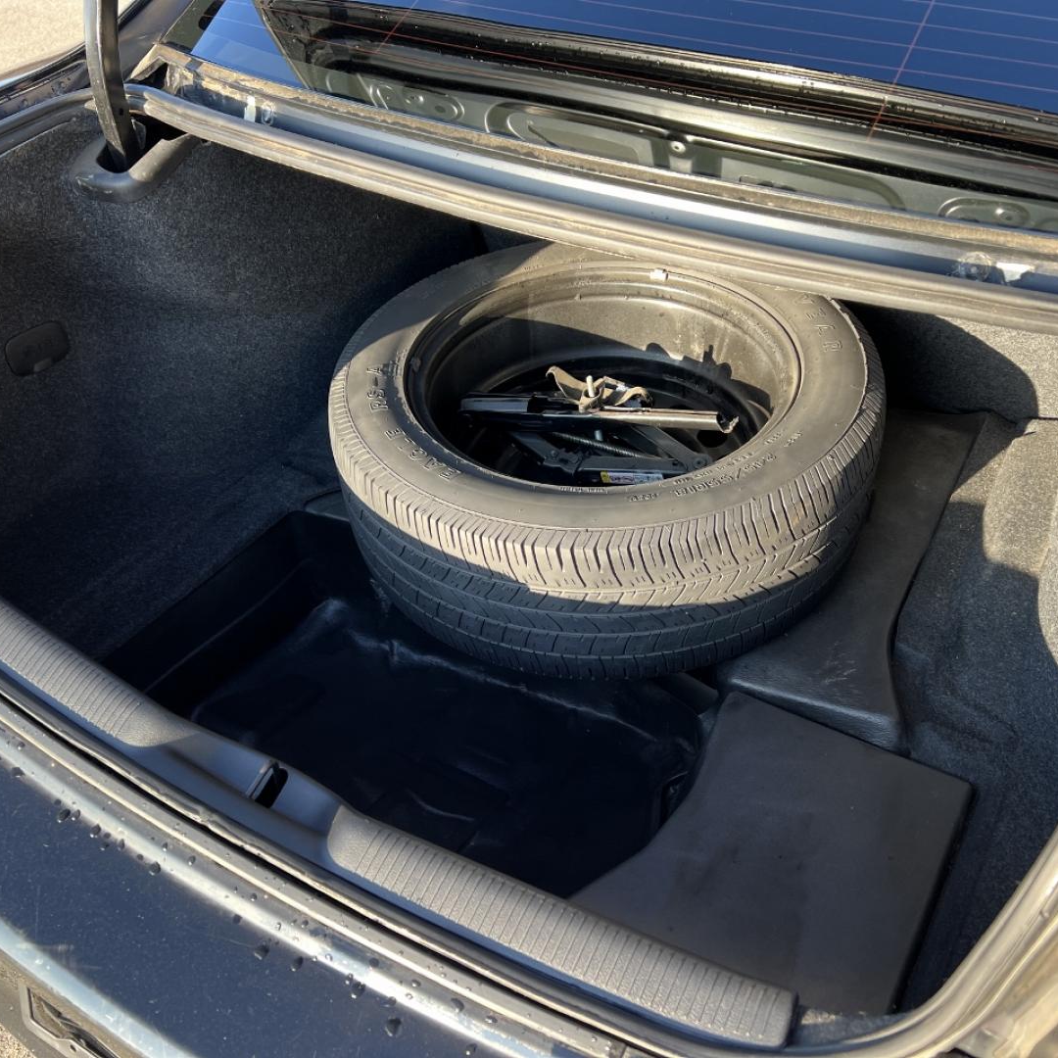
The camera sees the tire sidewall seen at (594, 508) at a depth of 1.84 m.
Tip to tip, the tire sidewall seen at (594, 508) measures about 0.68 m.
